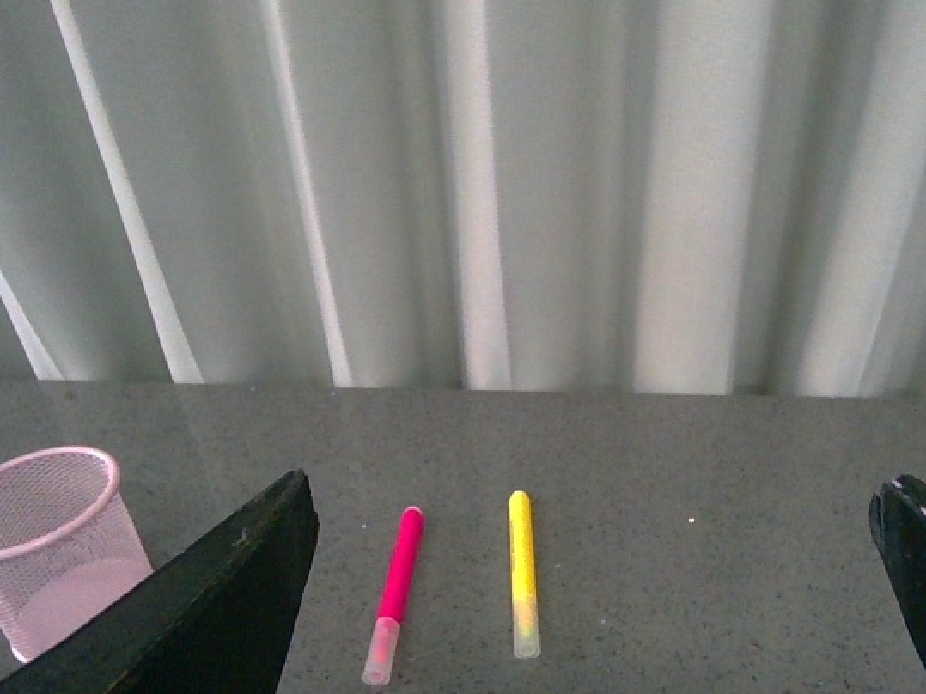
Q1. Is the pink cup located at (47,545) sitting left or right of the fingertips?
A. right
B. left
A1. B

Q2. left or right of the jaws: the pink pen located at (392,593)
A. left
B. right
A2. A

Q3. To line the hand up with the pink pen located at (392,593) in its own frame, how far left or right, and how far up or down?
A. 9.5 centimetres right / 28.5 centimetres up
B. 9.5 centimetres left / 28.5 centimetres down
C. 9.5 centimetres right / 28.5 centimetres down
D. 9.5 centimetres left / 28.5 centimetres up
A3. B

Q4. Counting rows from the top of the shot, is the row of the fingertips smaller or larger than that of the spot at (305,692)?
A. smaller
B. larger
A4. A

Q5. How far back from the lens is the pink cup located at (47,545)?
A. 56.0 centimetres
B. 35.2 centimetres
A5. B

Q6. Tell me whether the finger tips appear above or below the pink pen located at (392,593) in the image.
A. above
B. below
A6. A

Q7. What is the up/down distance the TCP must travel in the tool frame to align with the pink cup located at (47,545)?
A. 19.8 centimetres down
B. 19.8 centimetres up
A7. A

